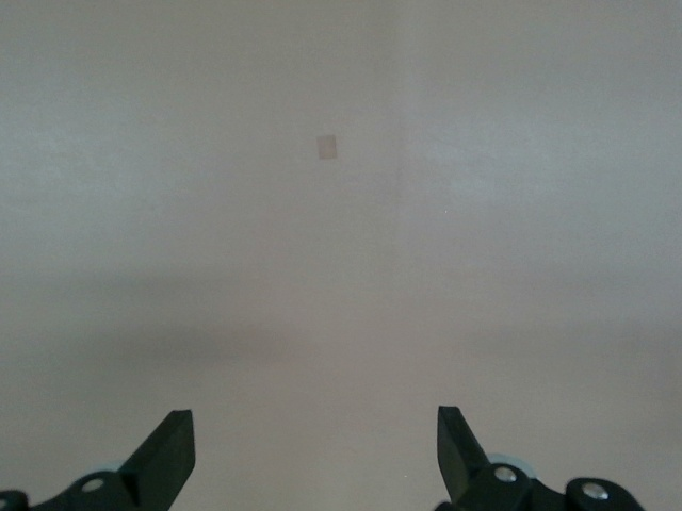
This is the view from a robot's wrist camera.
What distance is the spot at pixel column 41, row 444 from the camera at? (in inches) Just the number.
21.6
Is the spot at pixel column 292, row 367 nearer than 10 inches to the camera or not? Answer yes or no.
No.
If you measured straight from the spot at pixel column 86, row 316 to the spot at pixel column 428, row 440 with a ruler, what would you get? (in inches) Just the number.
19.3
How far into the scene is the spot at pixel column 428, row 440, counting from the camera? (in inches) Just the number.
22.9
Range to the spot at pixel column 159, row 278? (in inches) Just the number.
20.9
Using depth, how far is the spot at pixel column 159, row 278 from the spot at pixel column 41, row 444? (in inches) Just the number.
11.0
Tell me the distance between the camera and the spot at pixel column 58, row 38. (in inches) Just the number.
19.2
